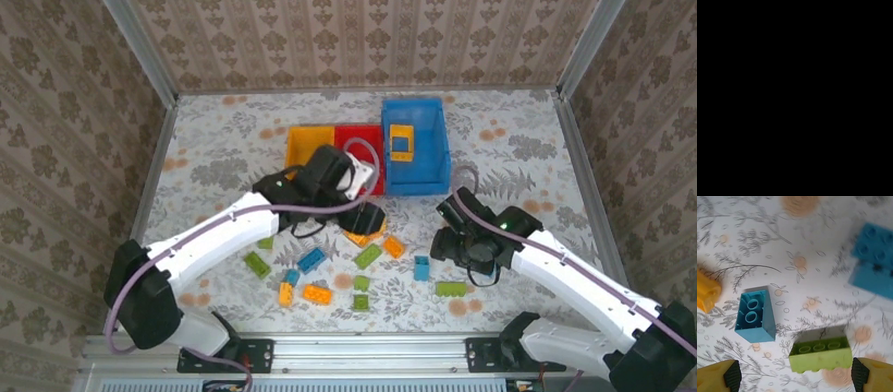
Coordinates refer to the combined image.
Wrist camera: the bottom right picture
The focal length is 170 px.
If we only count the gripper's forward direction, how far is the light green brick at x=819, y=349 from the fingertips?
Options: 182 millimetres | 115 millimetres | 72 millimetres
72 millimetres
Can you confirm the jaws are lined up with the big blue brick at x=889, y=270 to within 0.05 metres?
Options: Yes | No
No
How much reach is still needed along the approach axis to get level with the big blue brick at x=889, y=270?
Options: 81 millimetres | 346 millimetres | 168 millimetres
81 millimetres
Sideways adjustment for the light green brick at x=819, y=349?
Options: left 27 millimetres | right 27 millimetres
right 27 millimetres
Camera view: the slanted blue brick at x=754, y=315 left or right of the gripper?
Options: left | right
left
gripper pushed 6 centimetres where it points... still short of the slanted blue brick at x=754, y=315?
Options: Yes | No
Yes
